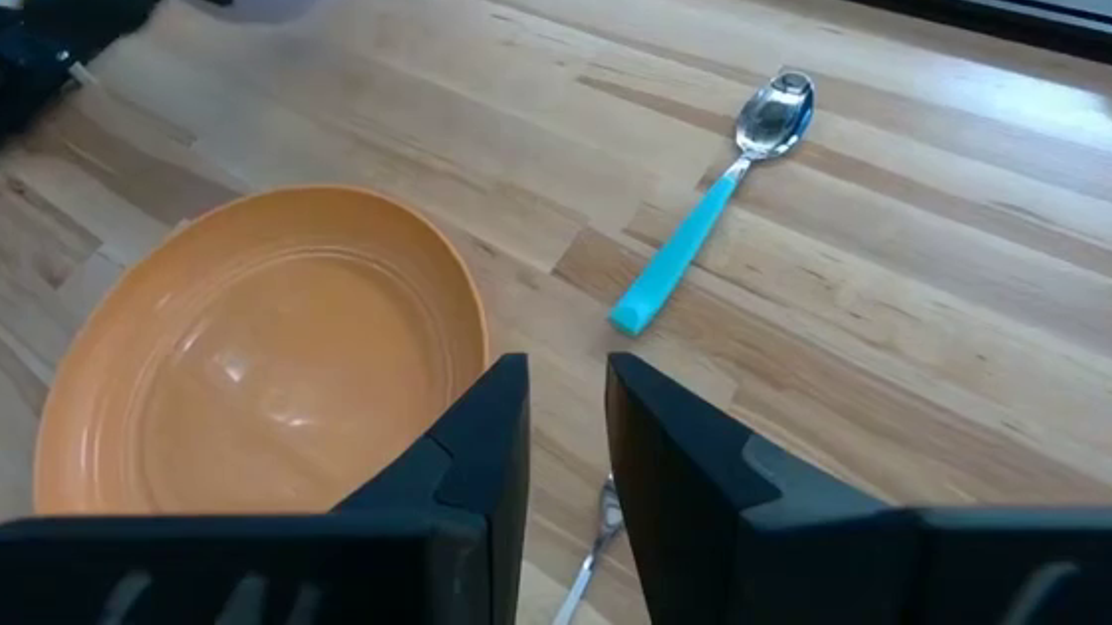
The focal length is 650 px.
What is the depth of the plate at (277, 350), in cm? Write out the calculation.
Actual size ≈ 24.2 cm
Edge pixels: (70, 350), (485, 350)
Apparent size = 485 − 70 = 415 px
Depth = focal length × actual size ÷ apparent size = 650 × 24.2 ÷ 415 = 37.9 cm
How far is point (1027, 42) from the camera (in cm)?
39.7
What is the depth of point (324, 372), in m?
0.375
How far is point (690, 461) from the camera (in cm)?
6.9
